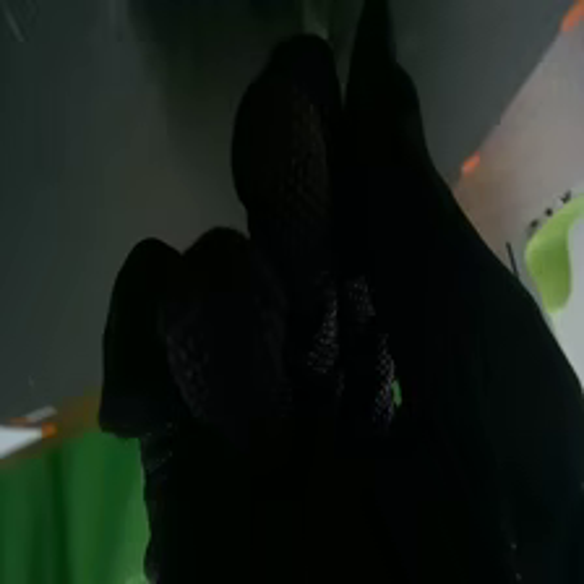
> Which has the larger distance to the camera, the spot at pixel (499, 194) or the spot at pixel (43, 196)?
The spot at pixel (499, 194).
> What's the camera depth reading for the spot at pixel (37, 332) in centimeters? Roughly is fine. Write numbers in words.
Nineteen centimetres.
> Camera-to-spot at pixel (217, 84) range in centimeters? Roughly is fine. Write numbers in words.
Eleven centimetres.
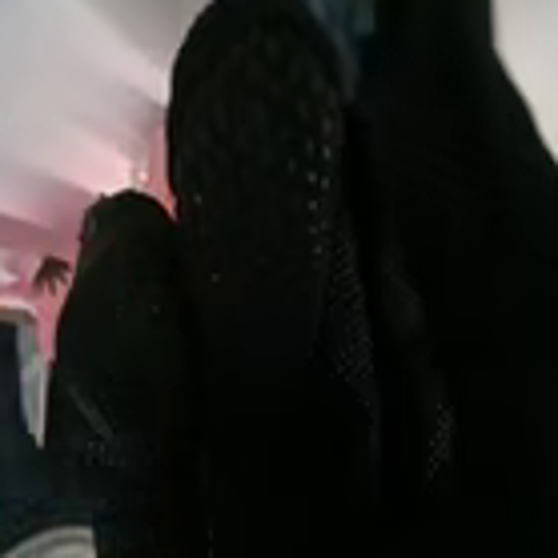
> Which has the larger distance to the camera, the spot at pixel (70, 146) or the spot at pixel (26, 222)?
The spot at pixel (26, 222).
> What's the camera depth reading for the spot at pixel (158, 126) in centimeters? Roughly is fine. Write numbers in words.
Fifteen centimetres.
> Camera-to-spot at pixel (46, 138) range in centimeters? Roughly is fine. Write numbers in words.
Fifteen centimetres.
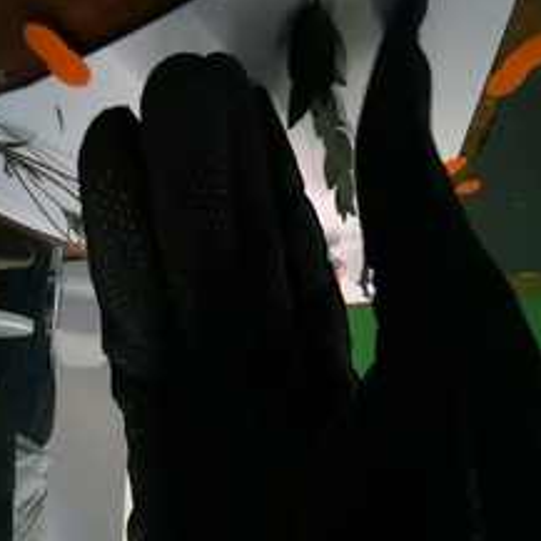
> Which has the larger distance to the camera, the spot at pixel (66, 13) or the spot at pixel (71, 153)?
The spot at pixel (71, 153).
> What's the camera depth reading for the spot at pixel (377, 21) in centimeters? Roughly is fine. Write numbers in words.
Ten centimetres.
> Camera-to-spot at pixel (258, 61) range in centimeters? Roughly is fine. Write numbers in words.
Eleven centimetres.
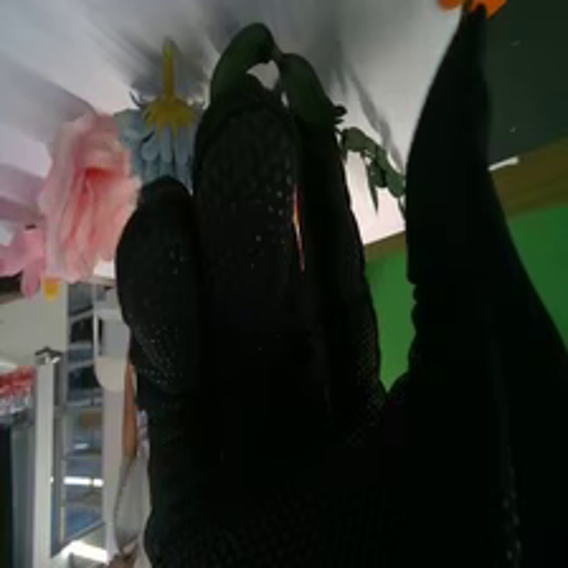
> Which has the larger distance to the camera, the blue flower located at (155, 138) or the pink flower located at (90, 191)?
The pink flower.
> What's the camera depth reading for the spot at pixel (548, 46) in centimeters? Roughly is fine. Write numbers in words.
Twelve centimetres.
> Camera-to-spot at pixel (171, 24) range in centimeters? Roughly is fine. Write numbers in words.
Ten centimetres.
